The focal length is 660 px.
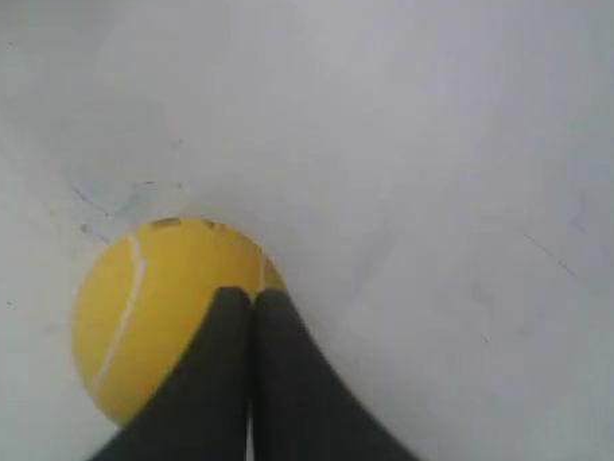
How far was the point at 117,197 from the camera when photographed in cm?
21.1

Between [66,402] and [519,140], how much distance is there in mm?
184

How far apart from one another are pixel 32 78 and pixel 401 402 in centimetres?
16.5

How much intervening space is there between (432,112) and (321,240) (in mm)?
64

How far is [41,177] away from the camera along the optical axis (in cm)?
20.4

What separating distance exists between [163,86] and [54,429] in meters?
0.113

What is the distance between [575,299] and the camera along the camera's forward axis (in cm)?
26.2

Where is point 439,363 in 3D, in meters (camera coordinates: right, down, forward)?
(0.047, 0.047, 0.245)

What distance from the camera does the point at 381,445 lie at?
0.078 meters

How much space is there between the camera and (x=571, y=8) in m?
0.261

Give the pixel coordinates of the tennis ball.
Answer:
(158, 313)

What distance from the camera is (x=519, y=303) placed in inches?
10.03

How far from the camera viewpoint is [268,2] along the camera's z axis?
22.5 centimetres

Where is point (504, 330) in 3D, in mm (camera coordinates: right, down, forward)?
(72, 37, 253)

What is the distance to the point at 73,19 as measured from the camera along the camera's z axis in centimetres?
20.6
